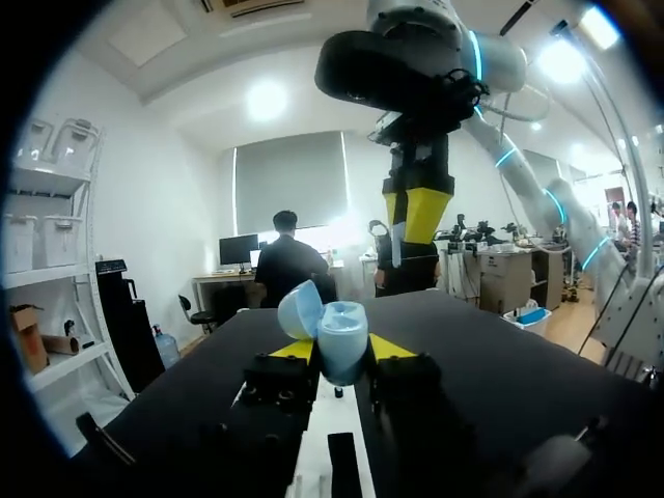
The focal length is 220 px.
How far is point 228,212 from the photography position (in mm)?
2657

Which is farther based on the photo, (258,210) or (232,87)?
(258,210)

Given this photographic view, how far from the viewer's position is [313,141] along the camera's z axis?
8.790 feet

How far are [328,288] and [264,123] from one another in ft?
6.935

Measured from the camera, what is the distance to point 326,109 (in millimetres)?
2129

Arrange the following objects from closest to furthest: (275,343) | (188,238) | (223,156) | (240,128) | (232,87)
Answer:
(275,343) < (232,87) < (188,238) < (240,128) < (223,156)

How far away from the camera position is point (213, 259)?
246.9 cm

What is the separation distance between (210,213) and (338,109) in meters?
2.064

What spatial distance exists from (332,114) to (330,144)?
0.486m

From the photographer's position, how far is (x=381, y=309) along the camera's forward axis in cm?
57.8

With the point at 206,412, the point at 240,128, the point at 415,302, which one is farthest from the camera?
the point at 240,128

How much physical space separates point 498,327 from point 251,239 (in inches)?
97.84

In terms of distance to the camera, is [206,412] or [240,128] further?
[240,128]

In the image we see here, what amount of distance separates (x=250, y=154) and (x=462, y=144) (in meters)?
3.102

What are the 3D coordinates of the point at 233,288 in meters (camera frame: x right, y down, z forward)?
(-1.329, 0.433, 2.442)

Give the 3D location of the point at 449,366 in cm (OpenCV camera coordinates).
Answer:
(15.6, 16.3, 25.7)

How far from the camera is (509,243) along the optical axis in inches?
60.40

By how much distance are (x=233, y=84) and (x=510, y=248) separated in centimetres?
279.6

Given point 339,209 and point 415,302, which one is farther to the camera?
point 339,209

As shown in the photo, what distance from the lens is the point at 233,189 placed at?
2.653 metres

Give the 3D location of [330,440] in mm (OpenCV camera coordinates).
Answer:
(-9, 146, 124)

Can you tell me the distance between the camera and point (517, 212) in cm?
237.7

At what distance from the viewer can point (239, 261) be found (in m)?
2.390
